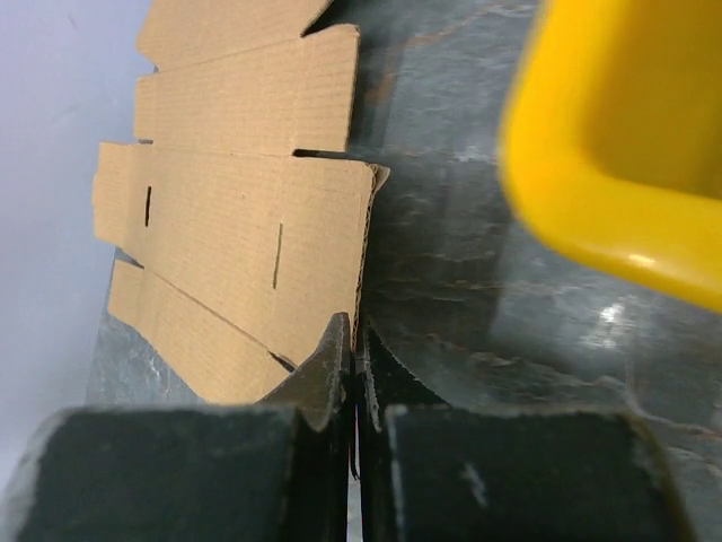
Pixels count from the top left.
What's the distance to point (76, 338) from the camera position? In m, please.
Estimated at 0.460 m.
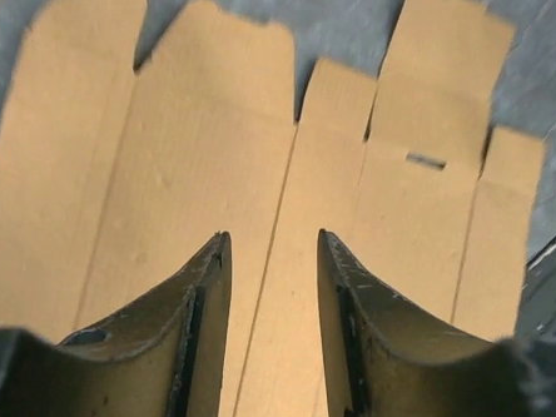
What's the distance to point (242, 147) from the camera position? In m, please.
Estimated at 0.267 m.
